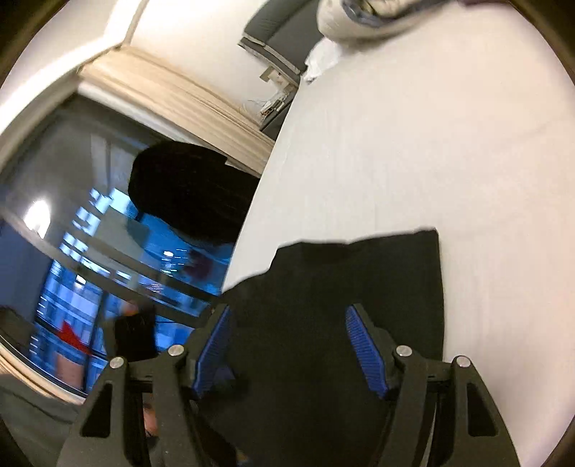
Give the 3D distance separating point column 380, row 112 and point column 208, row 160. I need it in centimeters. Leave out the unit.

117.4

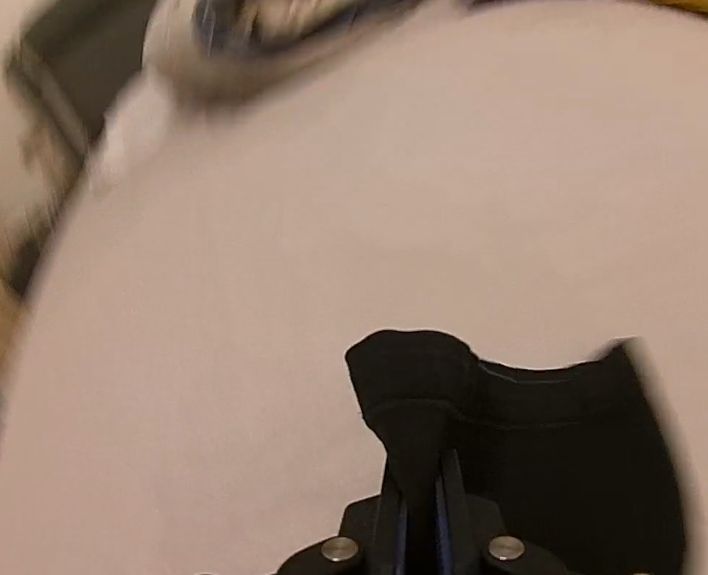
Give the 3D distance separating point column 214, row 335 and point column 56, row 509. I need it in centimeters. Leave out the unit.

25.1

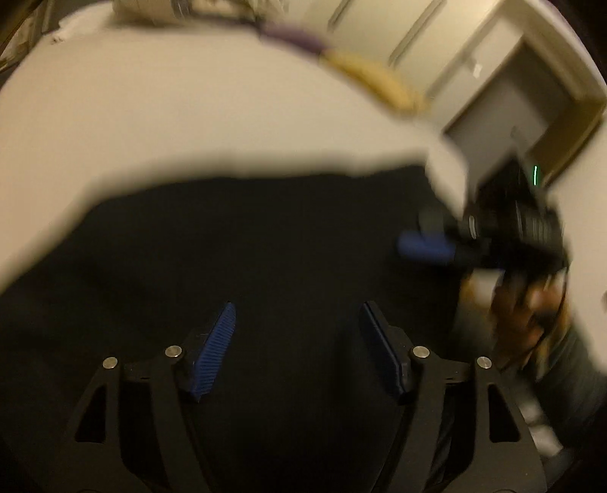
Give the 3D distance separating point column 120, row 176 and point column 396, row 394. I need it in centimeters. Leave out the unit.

27.4

